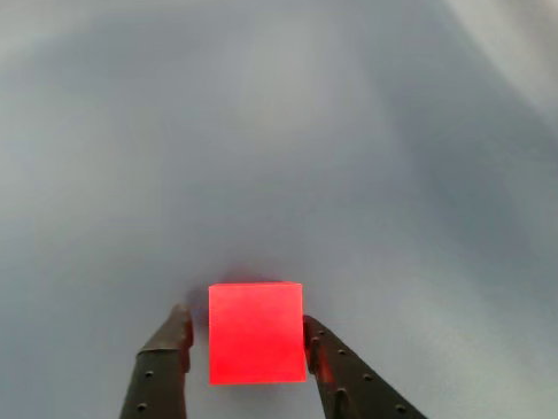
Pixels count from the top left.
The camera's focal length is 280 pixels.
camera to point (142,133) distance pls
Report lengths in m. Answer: 0.157 m.
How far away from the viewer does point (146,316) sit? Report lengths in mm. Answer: 135 mm.
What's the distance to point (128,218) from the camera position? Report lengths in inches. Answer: 5.7 in.
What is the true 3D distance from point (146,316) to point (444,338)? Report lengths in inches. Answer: 6.2 in.
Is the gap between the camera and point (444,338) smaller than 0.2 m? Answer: Yes.
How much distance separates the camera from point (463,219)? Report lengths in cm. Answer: 17.2 cm.
